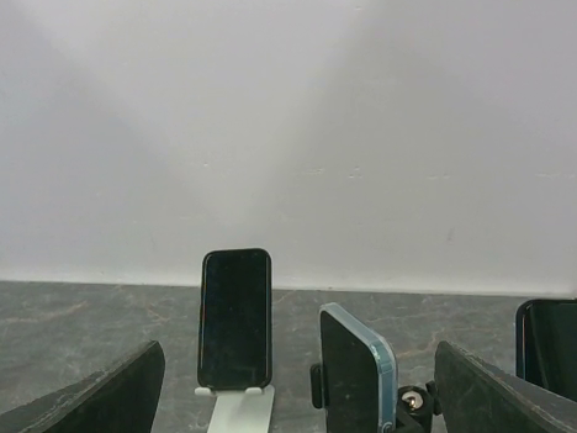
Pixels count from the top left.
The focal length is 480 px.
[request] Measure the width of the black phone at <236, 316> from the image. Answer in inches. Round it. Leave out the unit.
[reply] 3
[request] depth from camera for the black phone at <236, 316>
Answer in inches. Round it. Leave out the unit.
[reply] 20
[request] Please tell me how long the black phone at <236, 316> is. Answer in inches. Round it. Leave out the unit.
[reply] 6
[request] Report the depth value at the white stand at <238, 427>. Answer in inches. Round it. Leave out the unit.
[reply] 21
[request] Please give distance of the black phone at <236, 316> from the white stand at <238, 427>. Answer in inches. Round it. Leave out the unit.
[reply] 5
